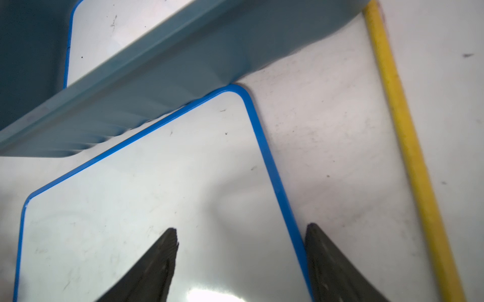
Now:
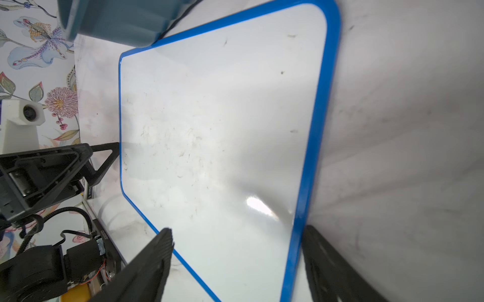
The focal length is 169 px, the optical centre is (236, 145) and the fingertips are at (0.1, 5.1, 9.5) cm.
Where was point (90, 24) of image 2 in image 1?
[16, 143]
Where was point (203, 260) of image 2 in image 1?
out of view
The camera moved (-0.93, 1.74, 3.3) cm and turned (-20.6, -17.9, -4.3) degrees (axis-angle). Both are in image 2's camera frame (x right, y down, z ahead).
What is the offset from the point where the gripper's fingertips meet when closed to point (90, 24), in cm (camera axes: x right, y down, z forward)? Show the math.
In image 1: (16, 143)
Lens distortion: small, but non-square pixels can throw off triangulation
Depth ≈ 14.0 cm
Right of the camera ≈ -12.1 cm
Down from the camera ≈ -9.4 cm
From the fingertips = (right, down, depth) - fingertips = (-12.1, -9.4, 14.0) - (0.1, 5.1, 9.5) = (-12.2, -14.5, 4.5) cm
Would closing now pinch that exact spot? no
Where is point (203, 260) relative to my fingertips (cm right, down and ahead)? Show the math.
In image 1: out of view, so can't triangulate
Depth ≈ 15.8 cm
Right of the camera ≈ -3.1 cm
Down from the camera ≈ 10.1 cm
From the fingertips = (right, down, depth) - fingertips = (-3.1, 10.1, 15.8) - (0.1, 5.1, 9.5) = (-3.2, 5.0, 6.3) cm
Would closing now pinch that exact spot? no
